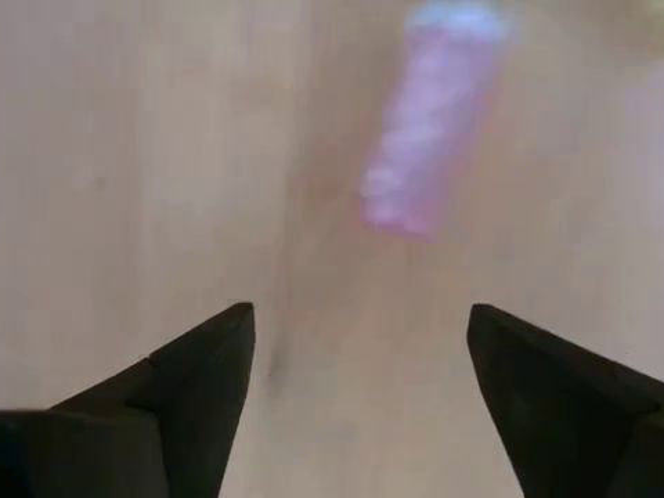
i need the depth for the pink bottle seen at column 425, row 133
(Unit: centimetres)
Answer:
14.8
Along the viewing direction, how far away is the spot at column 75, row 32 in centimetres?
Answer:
13.7
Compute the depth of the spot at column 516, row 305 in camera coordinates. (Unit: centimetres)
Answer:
15.7
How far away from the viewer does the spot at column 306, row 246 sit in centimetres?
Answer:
15.0
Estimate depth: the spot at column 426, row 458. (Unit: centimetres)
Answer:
16.2
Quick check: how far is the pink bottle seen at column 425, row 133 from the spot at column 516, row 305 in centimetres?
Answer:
6.7
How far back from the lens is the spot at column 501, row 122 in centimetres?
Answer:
14.9
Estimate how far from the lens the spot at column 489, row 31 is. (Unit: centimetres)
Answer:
14.5
